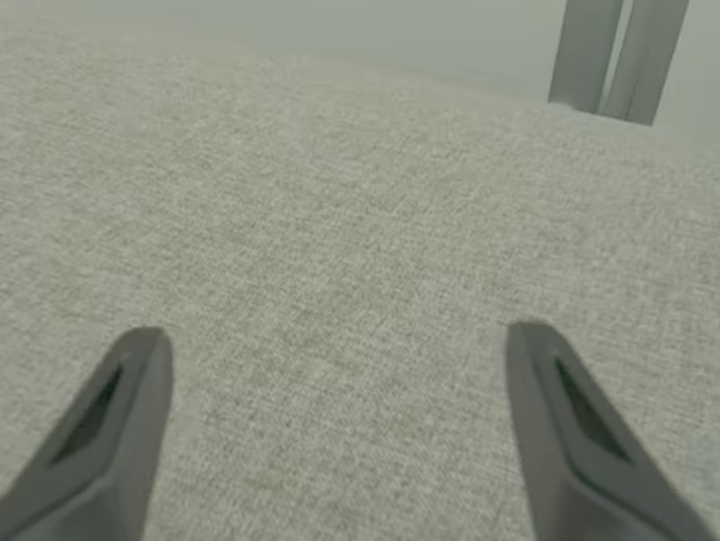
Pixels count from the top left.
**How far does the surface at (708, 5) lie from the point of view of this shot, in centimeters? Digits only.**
54.4

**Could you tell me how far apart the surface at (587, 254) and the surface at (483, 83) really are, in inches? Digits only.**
17.6

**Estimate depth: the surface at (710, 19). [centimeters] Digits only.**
54.9

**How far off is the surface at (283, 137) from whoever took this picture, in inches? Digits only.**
10.2

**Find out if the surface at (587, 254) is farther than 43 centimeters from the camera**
No

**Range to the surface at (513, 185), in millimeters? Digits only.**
245

